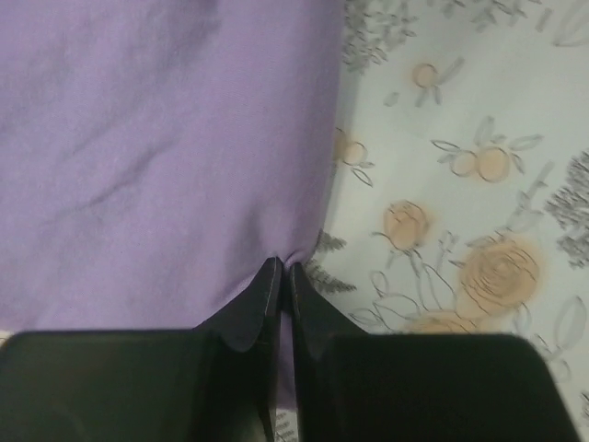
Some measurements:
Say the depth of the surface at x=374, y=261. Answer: 5.8 in.
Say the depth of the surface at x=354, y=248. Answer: 5.8 in.
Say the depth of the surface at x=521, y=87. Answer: 5.1 in.
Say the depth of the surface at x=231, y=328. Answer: 3.1 in.
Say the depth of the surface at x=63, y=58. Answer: 6.3 in.
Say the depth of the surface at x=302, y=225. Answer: 5.9 in.
